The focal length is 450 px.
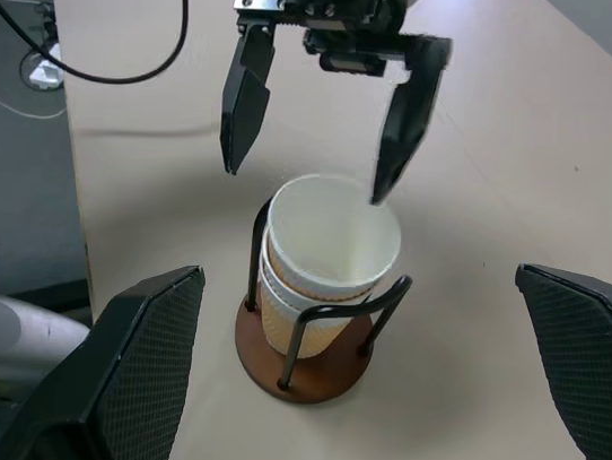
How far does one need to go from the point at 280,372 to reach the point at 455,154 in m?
0.306

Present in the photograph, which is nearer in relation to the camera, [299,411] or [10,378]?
[299,411]

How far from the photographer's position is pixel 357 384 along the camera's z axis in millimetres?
312

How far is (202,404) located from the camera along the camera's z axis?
0.291m

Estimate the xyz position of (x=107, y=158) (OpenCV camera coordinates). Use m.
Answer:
(-0.176, -0.063, 0.399)

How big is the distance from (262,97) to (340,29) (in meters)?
0.055

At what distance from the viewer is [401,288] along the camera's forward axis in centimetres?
22.6

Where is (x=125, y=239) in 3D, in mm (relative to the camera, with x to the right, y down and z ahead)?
(-142, 7, 355)

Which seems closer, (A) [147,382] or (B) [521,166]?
(A) [147,382]

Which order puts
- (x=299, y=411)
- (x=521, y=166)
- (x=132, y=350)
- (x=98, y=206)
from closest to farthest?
(x=132, y=350), (x=299, y=411), (x=98, y=206), (x=521, y=166)

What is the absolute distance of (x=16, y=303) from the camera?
1.411 ft

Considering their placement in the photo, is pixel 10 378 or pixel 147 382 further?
pixel 10 378

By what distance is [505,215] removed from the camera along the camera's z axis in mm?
435

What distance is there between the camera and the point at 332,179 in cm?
25.1

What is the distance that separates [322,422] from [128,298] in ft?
0.818

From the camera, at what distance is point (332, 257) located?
0.255 metres

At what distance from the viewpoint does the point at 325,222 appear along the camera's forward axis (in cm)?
25.4

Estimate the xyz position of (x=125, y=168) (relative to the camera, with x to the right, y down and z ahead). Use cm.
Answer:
(-15.8, -5.3, 39.5)

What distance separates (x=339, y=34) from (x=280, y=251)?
0.349 ft

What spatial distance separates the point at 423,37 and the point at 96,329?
0.184 meters

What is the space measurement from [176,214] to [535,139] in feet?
1.365

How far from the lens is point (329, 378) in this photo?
0.308 meters

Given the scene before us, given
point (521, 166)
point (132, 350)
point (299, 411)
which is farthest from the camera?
point (521, 166)
